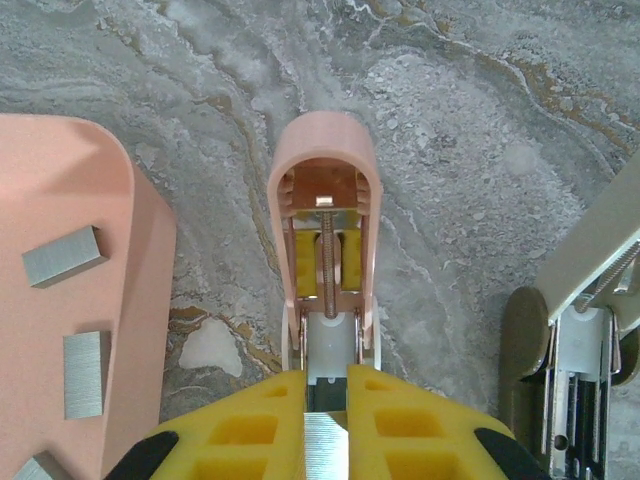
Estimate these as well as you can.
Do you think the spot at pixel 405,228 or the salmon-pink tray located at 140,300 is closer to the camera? The salmon-pink tray located at 140,300
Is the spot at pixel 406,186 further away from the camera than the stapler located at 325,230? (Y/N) Y
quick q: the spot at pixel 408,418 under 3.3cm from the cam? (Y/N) N
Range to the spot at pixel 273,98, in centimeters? 14.9cm
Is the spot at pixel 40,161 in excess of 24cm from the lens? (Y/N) N
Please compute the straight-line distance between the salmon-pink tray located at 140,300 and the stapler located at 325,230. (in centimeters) 5.4cm
